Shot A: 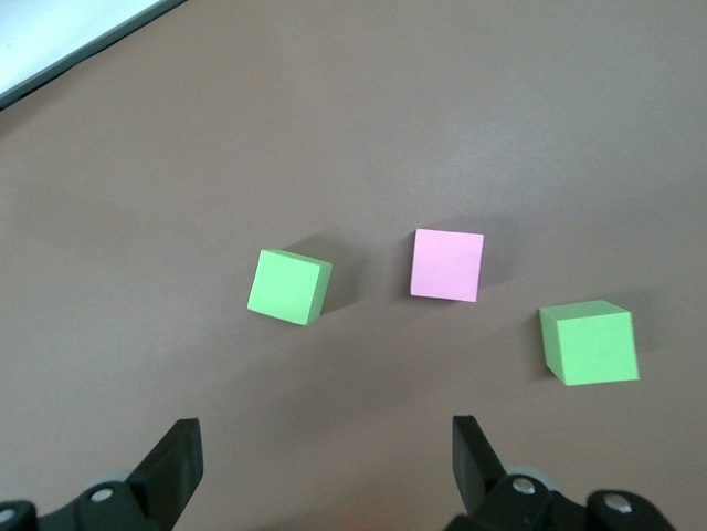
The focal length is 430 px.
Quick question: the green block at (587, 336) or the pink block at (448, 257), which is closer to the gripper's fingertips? The pink block
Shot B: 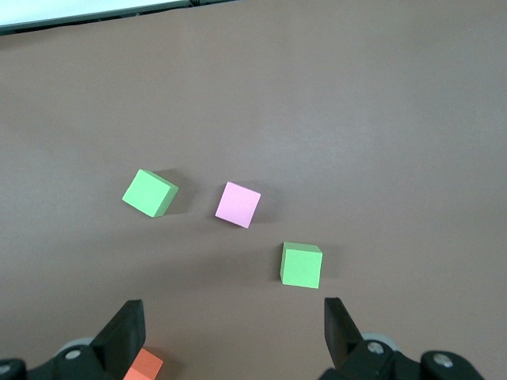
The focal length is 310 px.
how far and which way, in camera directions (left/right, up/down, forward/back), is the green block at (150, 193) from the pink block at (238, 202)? Left: 14cm, then up: 1cm, then forward: 0cm
